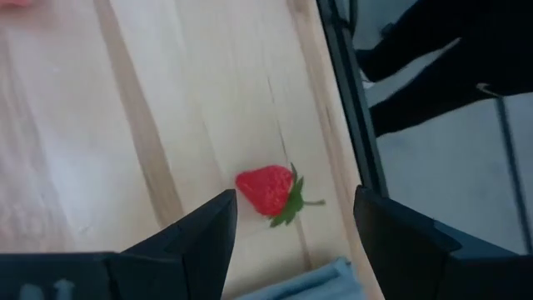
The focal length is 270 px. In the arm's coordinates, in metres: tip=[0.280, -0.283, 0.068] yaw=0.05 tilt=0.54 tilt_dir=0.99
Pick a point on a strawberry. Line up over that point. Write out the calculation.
Strawberry: at (271, 186)
Spot straight below the gripper: (254, 191)
Gap right in the image ≈ 0.009 m
Gap up in the image ≈ 0.004 m
Image right, in the arm's axes = (cos(yaw), sin(yaw)) = (cos(0.05), sin(0.05)) = (0.999, 0.050)
Image up, in the arm's axes = (-sin(yaw), cos(yaw)) = (-0.050, 0.999)
Move = gap right × image right + gap up × image up = 0.009 × (0.999, 0.050) + 0.004 × (-0.050, 0.999) = (0.009, 0.004) m
New position = tip + move = (0.280, -0.283) + (0.009, 0.004) = (0.289, -0.279) m
Length of the move = √(0.009² + 0.004²) = 0.010 m
Lined up before moving (within 0.02 m)? 0.010 < 0.02, so yes
